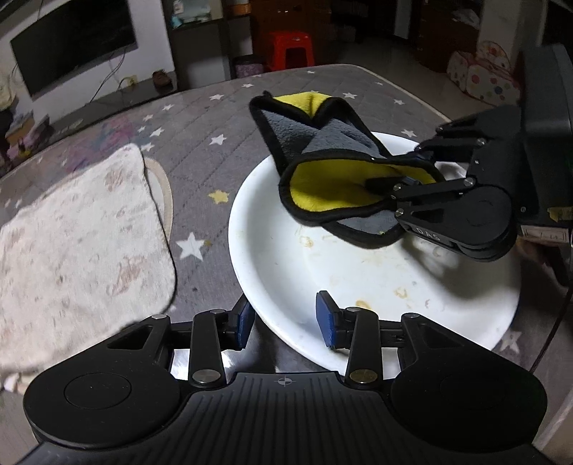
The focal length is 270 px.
Depth order question: does point <158, 55> come after point <172, 156> going away from the camera? (yes/no) yes
point <129, 310> further than 10 cm from cam
(yes/no) yes
Please tell me the depth of point <306, 87> as seen from the camera. In centimeters, please. That's 41.5 cm.
